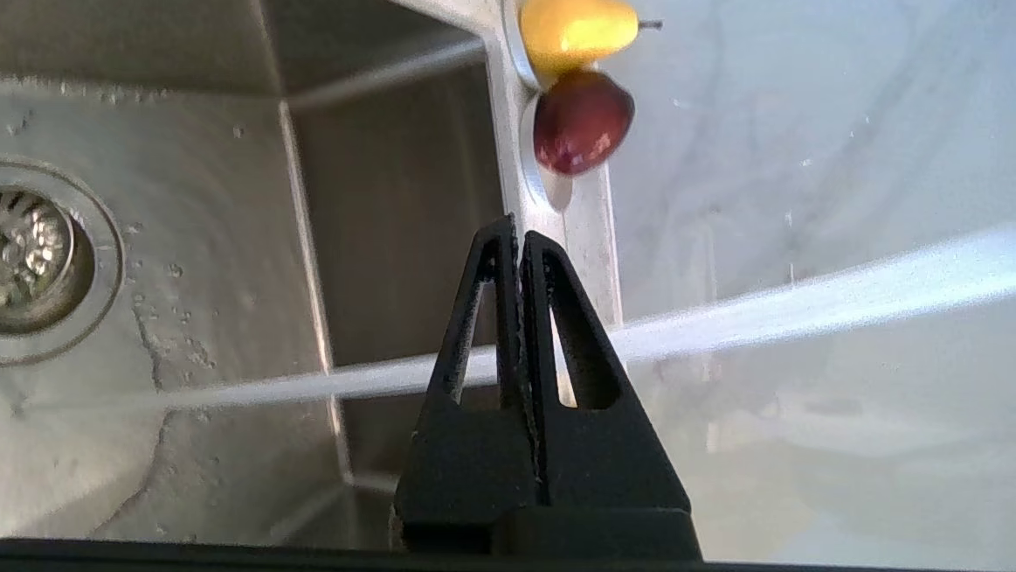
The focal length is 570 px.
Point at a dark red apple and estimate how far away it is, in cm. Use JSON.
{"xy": [586, 109], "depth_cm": 47.3}
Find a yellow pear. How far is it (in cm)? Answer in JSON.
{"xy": [579, 24], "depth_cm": 47.5}
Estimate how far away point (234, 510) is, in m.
0.472
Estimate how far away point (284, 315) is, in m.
0.538
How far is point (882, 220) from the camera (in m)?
0.470
